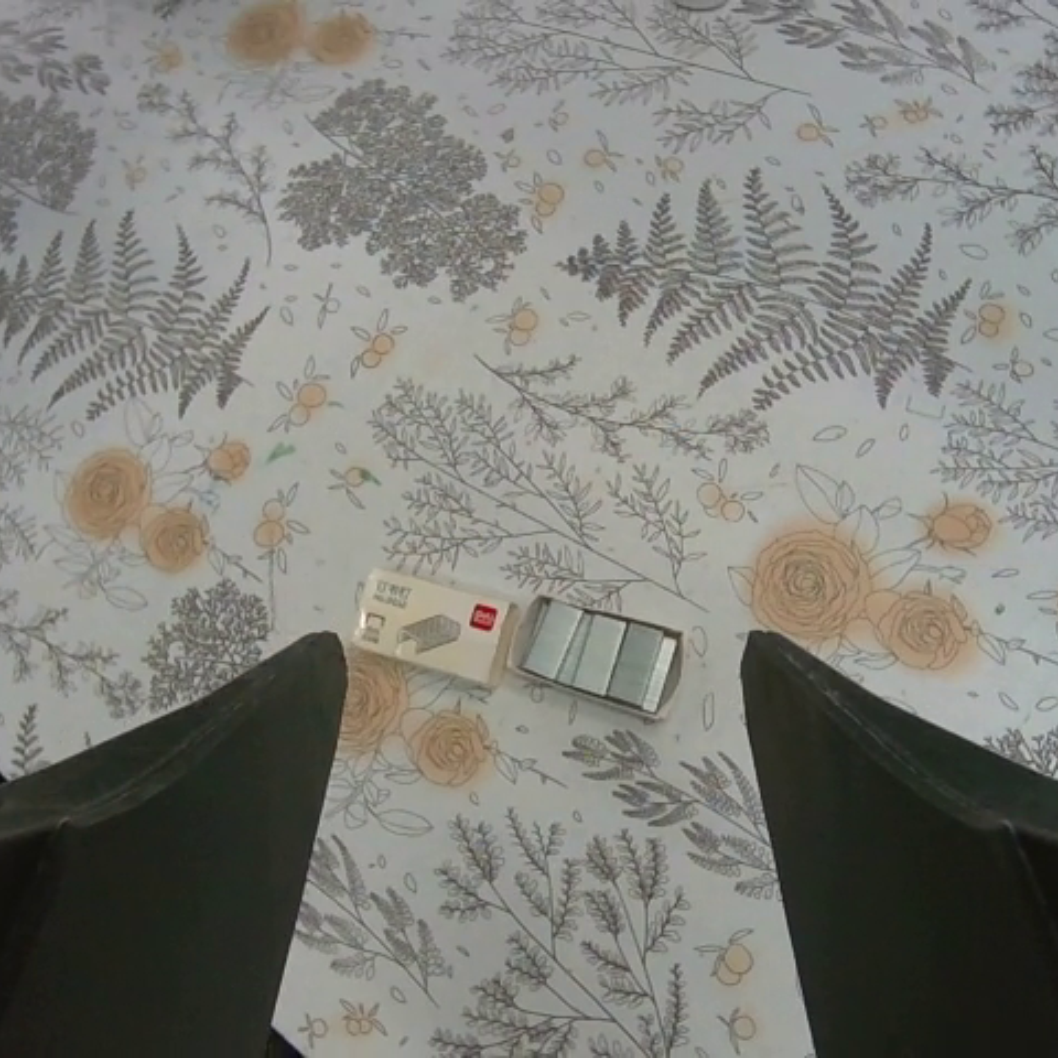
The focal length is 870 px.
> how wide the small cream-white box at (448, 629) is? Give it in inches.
1.2
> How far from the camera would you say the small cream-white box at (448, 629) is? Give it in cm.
30.7
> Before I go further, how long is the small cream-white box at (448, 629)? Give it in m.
0.057
